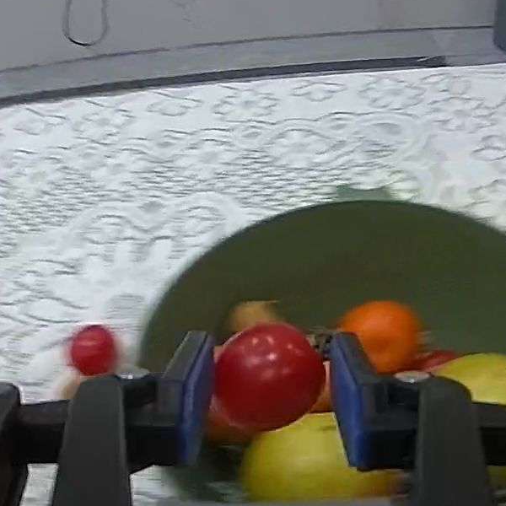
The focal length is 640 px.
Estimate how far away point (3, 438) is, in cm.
7.8
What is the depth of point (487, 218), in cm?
43.4
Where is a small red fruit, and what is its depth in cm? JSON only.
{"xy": [93, 351], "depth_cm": 33.8}
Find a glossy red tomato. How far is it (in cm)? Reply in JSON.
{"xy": [271, 374], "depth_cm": 13.6}
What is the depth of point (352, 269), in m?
0.335
